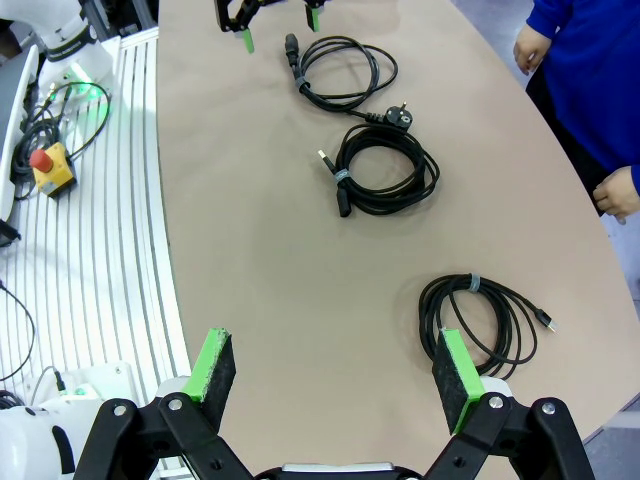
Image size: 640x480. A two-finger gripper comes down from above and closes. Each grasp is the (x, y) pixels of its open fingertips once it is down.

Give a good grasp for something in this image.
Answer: [[536, 328], [544, 307]]

